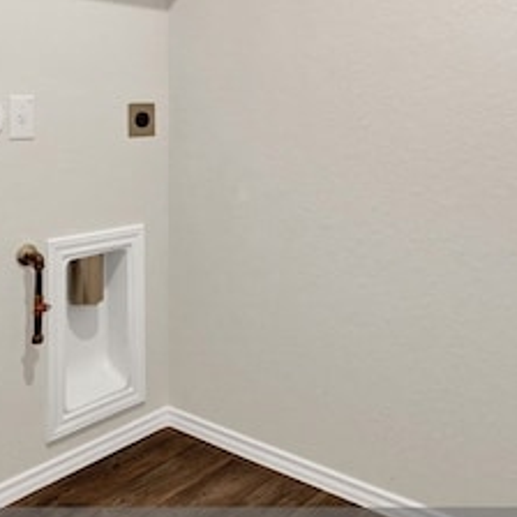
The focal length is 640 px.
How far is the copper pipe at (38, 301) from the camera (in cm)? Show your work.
Opposite edges: (24, 244), (41, 345)
True size: about 29.6 cm
Size in pixels = sqrt((41 - 24)^2 + (345 - 244)^2) = 102 px
Distance = focal length * true size / size in pixels = 640 * 29.6 / 102 = 185.7 cm
